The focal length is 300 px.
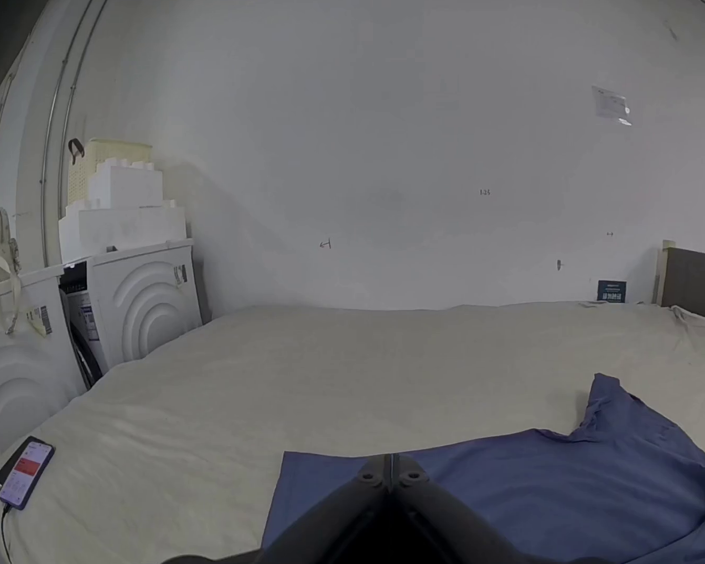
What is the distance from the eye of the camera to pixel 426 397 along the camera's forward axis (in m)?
0.483

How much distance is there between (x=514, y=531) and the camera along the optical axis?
0.192 m

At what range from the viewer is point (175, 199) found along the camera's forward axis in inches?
52.12

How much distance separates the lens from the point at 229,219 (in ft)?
4.212

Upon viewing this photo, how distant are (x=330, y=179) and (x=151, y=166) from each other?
0.762 m

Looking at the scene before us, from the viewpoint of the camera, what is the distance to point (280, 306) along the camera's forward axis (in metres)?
1.266

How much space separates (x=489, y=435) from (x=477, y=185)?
3.204 feet

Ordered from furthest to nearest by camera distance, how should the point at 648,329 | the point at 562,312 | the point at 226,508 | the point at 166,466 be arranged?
the point at 562,312 > the point at 648,329 > the point at 166,466 > the point at 226,508

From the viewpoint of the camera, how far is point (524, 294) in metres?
1.090

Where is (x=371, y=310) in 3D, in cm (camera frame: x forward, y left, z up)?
(117.2, -7.3, -11.1)

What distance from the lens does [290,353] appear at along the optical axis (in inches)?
28.48

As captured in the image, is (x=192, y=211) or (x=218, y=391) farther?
(x=192, y=211)

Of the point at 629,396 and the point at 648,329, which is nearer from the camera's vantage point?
the point at 629,396

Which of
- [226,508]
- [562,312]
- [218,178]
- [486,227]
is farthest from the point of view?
[218,178]

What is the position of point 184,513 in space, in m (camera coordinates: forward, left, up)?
(0.248, 0.217, -0.264)

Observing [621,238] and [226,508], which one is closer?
[226,508]

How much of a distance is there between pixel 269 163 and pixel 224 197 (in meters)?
0.260

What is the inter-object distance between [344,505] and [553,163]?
1.352 metres

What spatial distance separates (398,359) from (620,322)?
0.800 metres

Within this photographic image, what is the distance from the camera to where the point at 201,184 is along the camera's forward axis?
1283 mm

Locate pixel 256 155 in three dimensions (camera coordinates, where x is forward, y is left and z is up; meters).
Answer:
(1.212, 0.426, 0.562)

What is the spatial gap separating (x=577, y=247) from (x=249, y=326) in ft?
4.357

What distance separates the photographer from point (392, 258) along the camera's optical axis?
3.855ft
